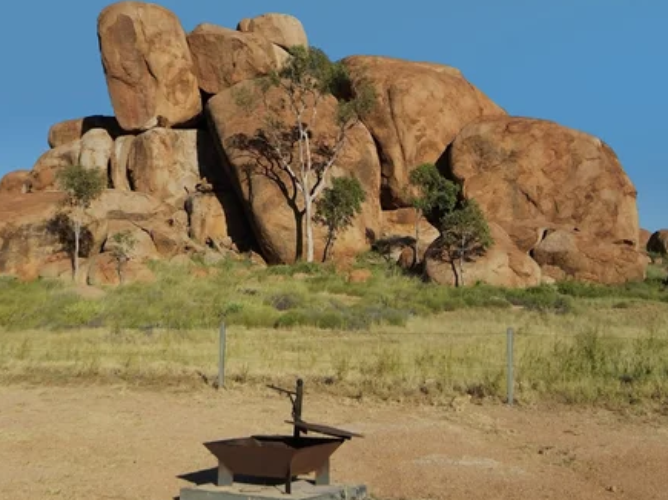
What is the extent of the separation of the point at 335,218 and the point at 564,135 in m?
13.8

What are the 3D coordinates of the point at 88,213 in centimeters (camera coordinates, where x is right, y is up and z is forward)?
(-1270, 187, 4437)

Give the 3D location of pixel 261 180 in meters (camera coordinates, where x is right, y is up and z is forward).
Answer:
(-3.73, 3.61, 44.72)

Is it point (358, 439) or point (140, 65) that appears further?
point (140, 65)

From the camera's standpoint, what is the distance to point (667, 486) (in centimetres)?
1011

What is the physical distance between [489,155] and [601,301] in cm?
1532

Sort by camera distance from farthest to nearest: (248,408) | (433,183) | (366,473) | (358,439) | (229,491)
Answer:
(433,183), (248,408), (358,439), (366,473), (229,491)

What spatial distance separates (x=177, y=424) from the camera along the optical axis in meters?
14.0

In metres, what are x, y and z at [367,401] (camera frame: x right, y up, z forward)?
(0.61, -2.76, 15.92)

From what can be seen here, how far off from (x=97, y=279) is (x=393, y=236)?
52.2ft

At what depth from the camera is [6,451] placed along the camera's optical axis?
38.6ft

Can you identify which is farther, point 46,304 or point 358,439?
point 46,304

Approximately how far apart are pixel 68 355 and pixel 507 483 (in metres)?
13.9

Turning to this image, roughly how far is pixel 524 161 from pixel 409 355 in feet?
93.7

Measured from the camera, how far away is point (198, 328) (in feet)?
86.0

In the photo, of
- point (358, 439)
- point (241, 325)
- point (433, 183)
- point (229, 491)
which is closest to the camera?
point (229, 491)

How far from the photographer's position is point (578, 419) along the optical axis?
14352 millimetres

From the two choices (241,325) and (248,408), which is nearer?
(248,408)

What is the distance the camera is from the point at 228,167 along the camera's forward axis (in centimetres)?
4598

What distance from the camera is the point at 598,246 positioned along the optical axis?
41493 mm

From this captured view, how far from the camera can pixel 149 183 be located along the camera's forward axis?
48.8 meters

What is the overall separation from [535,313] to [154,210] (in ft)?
77.0

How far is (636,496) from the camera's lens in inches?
383
